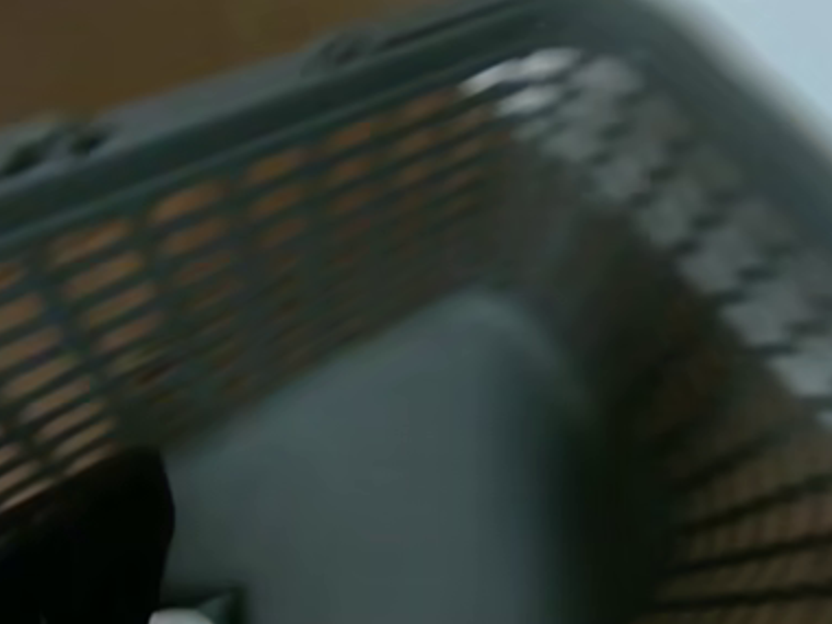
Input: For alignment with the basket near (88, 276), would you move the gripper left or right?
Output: left
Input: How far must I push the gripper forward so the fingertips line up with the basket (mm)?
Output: 163 millimeters
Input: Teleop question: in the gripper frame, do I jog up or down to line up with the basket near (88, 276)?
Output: down
